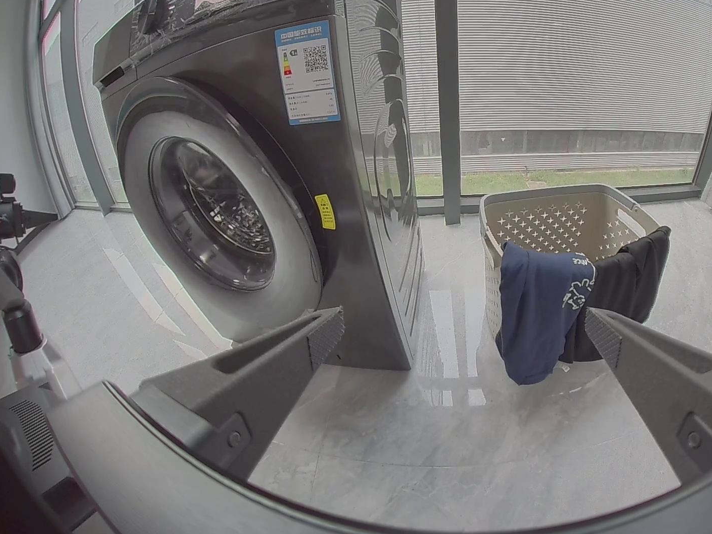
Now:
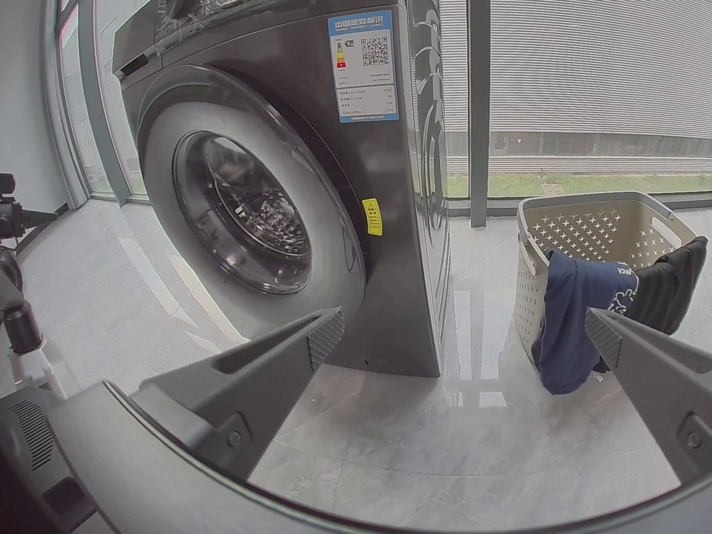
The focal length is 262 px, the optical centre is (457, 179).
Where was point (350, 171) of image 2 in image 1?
[304, 171]
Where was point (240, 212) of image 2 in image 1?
[215, 214]
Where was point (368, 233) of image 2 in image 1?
[323, 228]
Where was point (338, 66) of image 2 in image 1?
[285, 73]
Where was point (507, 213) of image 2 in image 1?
[476, 209]
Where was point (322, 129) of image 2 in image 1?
[276, 132]
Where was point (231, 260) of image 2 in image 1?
[203, 258]
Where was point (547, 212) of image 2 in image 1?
[510, 206]
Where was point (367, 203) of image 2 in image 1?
[319, 199]
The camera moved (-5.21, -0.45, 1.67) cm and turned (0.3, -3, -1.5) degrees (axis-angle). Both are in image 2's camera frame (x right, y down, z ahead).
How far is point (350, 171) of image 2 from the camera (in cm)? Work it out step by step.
In image 1: (304, 171)
Lens distortion: too large to triangulate
Depth ≈ 29.1 cm
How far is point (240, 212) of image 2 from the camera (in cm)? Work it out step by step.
In image 1: (215, 214)
Lens distortion: too large to triangulate
Depth ≈ 43.6 cm
